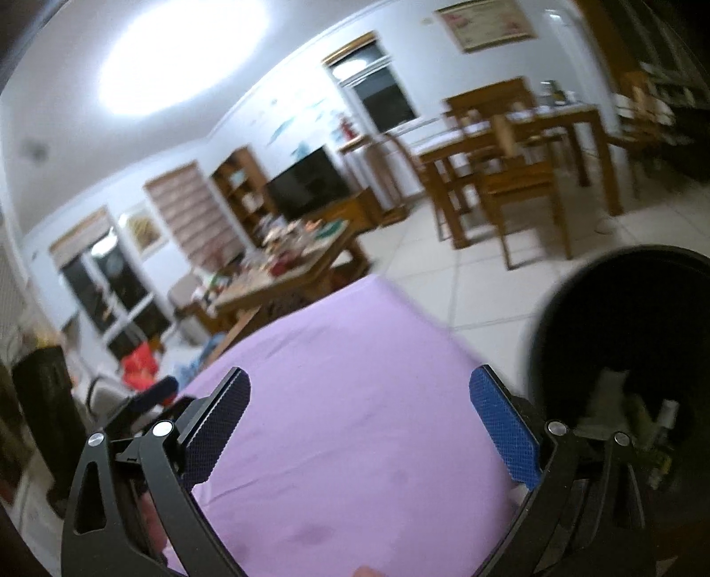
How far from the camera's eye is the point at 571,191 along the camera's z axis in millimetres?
1707

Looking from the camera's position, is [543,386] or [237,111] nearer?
[543,386]

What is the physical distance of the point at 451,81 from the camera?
2315mm

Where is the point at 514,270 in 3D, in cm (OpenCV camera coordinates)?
(90.6, -15.2, 138.2)

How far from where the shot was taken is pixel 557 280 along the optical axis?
1.142 m

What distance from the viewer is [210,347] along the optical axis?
1.127m

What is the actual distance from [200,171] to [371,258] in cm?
330.5

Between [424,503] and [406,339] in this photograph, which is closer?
[424,503]

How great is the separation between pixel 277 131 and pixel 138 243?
2494 mm

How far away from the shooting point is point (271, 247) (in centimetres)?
239.6

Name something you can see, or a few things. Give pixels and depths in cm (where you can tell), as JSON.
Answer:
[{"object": "black trash bin", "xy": [621, 337]}, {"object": "tiled floor", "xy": [466, 275], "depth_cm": 159.0}]

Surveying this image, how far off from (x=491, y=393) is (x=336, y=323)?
277mm

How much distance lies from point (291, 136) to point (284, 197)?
0.916 meters

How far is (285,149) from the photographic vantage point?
3479 millimetres

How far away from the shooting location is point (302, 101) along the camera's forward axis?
9.776 feet

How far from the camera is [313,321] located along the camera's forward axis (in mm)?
393

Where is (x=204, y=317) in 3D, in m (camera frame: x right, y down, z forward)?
(-1.647, 0.217, 2.642)

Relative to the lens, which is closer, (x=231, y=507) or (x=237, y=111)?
(x=231, y=507)
